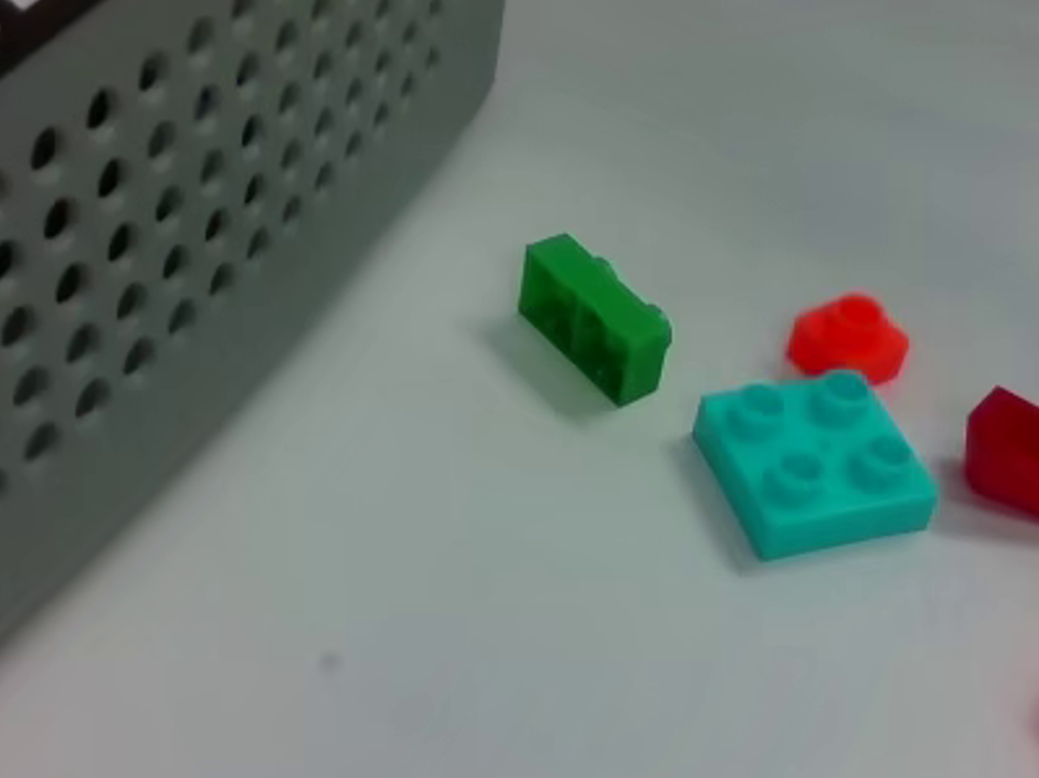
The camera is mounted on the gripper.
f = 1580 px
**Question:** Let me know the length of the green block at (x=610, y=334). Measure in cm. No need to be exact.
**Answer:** 3 cm

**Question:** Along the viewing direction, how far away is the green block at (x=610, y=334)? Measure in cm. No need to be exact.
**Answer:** 28 cm

